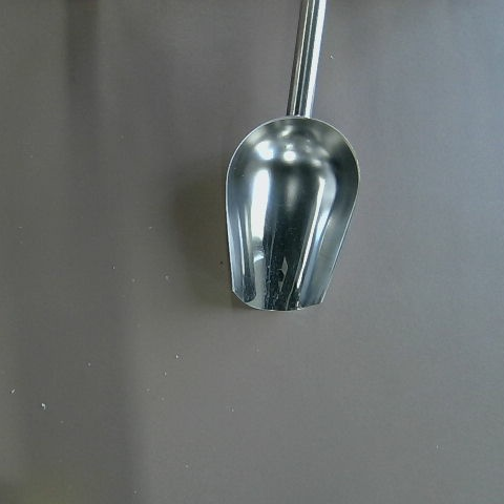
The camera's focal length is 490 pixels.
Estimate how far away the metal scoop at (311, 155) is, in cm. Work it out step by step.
True size ≈ 8.6 cm
Opposite edges: (233, 155), (354, 155)
Apparent size = 354 - 233 = 121 px
Distance = focal length · true size / apparent size = 490 · 8.6 / 121 = 34.8 cm
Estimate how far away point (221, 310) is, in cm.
38.9
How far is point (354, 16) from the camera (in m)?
0.396
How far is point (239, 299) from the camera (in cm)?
39.0
